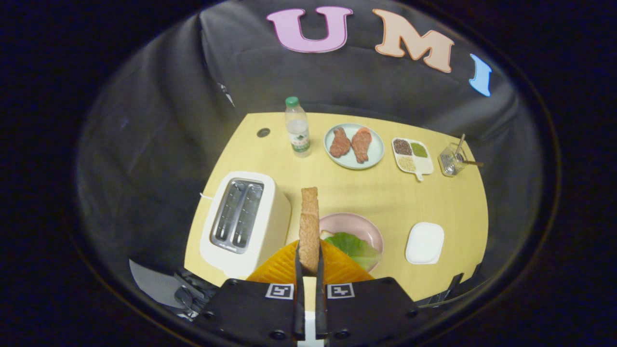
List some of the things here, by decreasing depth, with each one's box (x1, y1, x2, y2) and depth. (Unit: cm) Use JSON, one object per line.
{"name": "raw meat piece", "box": [351, 127, 372, 163], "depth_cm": 51.0}
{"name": "raw meat piece", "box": [329, 127, 351, 158], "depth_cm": 50.9}
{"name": "light blue plate", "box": [324, 123, 384, 170], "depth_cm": 50.2}
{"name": "white divided spice dish", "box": [392, 137, 434, 182], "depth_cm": 47.5}
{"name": "clear plastic bottle", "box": [285, 96, 311, 158], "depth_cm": 39.2}
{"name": "pink plate", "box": [320, 213, 384, 255], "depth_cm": 37.7}
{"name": "green lettuce leaf", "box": [325, 232, 382, 271], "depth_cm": 33.1}
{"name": "white divided spice dish", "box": [405, 222, 444, 264], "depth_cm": 32.5}
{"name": "white toaster", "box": [200, 171, 291, 279], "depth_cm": 20.6}

